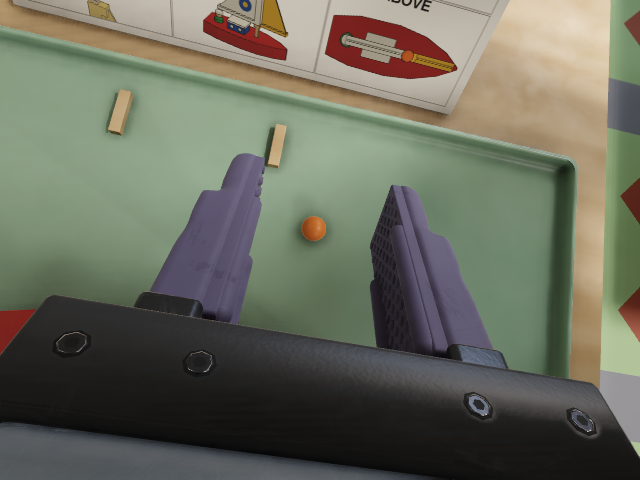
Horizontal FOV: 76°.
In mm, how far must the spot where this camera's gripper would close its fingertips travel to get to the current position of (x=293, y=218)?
222

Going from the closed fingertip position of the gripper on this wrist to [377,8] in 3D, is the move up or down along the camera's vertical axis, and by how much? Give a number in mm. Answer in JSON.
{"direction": "up", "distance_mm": 183}

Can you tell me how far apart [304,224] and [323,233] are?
0.72 inches

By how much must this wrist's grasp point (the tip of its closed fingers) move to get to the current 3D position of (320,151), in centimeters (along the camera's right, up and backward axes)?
(0.0, 7.0, -23.6)

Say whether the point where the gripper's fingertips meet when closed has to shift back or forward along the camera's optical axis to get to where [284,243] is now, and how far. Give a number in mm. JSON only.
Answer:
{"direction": "forward", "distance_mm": 215}

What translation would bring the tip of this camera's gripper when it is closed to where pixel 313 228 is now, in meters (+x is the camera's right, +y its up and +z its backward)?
(-0.006, -0.004, -0.201)

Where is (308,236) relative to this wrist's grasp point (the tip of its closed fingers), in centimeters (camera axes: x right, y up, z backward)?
(-1.0, -1.0, -20.5)

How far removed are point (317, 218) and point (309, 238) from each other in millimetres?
19

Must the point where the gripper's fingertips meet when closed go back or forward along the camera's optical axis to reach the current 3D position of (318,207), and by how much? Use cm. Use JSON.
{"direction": "forward", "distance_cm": 22.6}

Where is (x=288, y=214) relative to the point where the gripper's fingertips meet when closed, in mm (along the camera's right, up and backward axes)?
(-29, 10, -220)

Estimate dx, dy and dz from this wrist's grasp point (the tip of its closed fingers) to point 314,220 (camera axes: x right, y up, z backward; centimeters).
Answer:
(-0.5, 0.3, -20.4)

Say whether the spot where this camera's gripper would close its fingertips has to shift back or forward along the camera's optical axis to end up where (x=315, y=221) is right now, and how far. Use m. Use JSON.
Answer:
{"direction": "forward", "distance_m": 0.203}

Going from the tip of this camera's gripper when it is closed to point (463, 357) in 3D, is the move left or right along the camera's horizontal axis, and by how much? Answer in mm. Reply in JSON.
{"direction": "right", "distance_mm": 29}

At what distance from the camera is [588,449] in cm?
6.2

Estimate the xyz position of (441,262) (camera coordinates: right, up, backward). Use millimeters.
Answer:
(33, -6, -112)

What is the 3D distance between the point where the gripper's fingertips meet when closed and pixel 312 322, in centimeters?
22.3

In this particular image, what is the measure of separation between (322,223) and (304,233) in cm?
1.8

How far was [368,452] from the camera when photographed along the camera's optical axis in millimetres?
55

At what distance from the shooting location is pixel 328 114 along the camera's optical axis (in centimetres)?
39.3

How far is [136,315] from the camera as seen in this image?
6.4 centimetres
